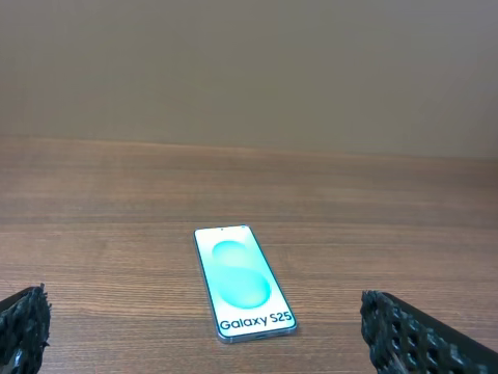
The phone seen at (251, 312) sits 292mm from the camera.
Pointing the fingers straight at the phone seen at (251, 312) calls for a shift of 35mm to the right and 153mm down.
